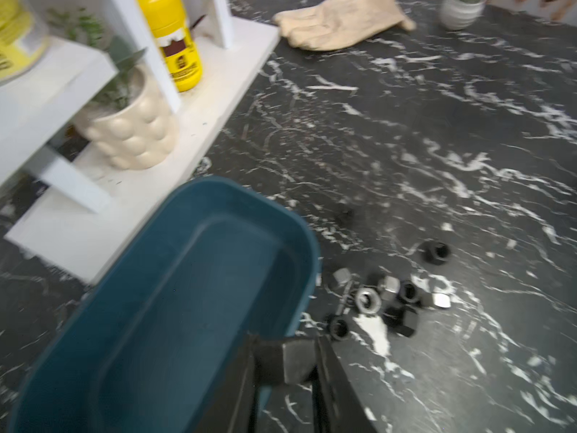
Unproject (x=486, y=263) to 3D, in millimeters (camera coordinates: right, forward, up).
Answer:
(221, 272, -49)

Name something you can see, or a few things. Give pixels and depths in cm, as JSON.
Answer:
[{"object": "nuts", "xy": [373, 301], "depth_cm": 25.4}]

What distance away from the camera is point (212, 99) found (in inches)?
14.28

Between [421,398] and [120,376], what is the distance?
0.28 m

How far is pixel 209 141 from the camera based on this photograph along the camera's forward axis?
0.34 meters

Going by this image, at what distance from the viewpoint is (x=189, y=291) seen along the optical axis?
0.26 meters

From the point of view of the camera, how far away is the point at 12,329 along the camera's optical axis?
0.836 ft

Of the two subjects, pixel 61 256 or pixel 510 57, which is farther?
pixel 510 57

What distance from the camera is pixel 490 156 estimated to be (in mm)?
328

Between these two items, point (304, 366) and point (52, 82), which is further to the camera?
point (52, 82)

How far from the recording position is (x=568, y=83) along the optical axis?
376 millimetres

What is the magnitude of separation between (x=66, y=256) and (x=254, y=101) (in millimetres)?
306

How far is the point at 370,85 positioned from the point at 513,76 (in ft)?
0.76

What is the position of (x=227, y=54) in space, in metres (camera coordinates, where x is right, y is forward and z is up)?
(-0.103, 0.405, 0.258)

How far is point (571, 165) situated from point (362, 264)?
0.31 m

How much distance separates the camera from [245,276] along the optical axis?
0.27 meters

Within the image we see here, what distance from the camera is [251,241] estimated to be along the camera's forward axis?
0.28m
